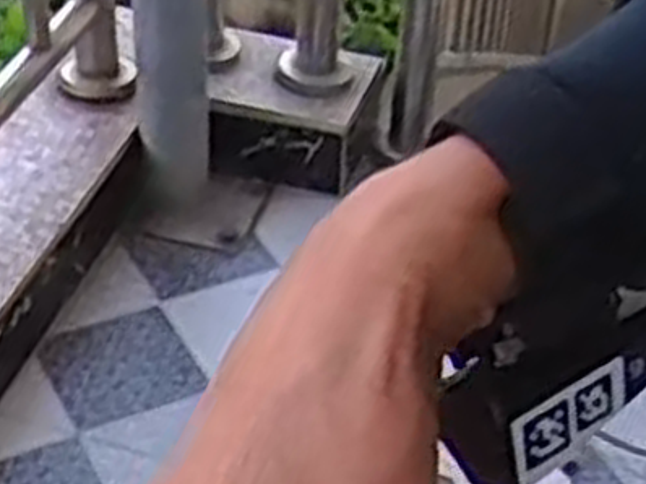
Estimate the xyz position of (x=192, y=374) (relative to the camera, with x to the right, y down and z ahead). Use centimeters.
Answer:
(-12.4, 12.5, 121.6)

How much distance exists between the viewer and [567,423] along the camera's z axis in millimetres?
326

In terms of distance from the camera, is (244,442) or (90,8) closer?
(244,442)

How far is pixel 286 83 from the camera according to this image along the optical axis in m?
1.458

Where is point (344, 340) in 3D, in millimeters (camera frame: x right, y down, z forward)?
(5, 21, 272)

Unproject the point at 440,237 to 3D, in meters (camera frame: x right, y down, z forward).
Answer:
(0.025, -0.001, 0.280)

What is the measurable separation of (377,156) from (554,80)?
1.227m

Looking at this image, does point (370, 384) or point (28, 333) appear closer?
point (370, 384)

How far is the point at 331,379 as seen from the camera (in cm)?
26.9

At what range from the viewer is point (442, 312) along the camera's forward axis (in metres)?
0.288

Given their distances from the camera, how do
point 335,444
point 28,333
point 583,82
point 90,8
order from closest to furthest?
1. point 335,444
2. point 583,82
3. point 28,333
4. point 90,8

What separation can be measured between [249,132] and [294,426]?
117.5 cm

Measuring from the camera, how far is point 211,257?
1.364m

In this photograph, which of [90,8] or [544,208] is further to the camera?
[90,8]

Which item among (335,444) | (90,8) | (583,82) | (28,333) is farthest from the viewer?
(90,8)

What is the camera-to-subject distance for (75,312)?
126.9 centimetres

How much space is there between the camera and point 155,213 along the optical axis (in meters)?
1.376

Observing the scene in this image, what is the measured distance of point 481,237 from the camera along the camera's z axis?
28.5 centimetres

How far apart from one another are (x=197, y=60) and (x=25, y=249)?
0.978 feet

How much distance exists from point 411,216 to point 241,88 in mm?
1177

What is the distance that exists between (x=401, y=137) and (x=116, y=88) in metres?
0.339

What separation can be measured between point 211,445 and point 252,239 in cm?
112.1

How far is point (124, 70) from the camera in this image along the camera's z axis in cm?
143.9
